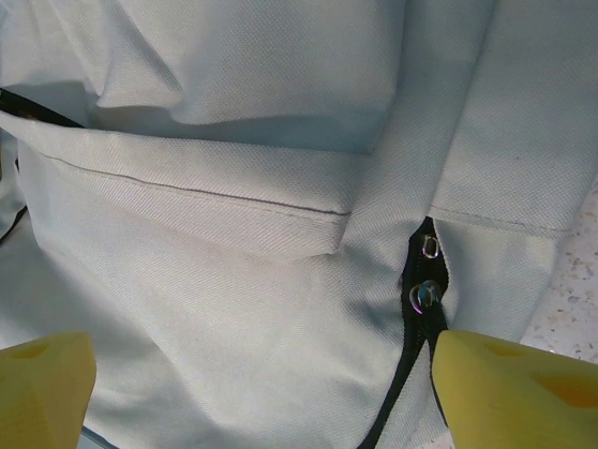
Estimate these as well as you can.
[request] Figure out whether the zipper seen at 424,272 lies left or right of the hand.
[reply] It's right for the zipper seen at 424,272.
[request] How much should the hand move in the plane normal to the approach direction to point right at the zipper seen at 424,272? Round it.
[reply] You'd move 0.06 metres right and 0.03 metres down.
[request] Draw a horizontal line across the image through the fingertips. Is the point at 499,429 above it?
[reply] No.
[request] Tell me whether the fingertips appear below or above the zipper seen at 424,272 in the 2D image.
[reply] The fingertips appear below the zipper seen at 424,272 in the 2D image.
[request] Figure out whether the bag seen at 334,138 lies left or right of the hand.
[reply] It's right for the bag seen at 334,138.
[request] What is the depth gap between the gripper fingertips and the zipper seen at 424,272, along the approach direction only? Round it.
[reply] 0.07 metres along the approach axis.
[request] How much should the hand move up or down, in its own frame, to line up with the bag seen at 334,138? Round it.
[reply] It's 0.03 metres up in the gripper's frame.
